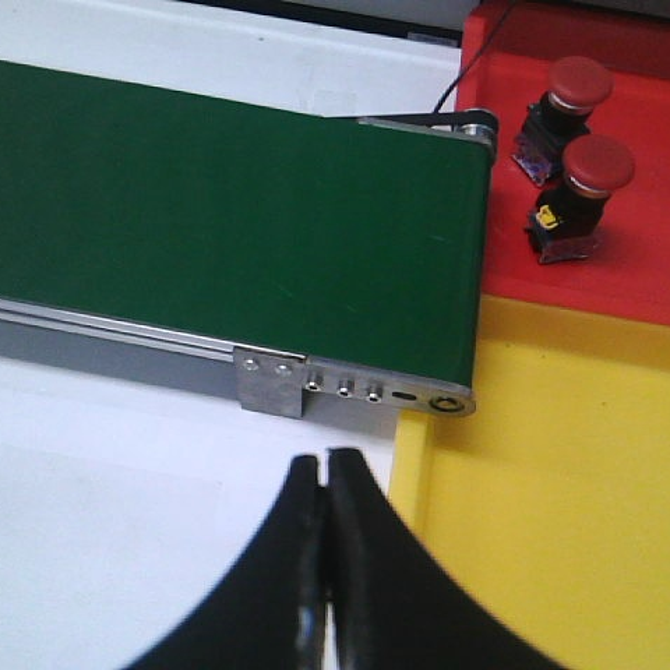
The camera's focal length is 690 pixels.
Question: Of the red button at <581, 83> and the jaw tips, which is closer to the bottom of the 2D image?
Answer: the jaw tips

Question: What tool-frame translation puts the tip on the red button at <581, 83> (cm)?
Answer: right 14.6, then up 5.8, then forward 32.9

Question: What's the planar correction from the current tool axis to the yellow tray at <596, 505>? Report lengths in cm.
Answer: right 13.7, then down 14.4

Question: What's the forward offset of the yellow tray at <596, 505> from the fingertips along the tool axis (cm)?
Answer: 20.3

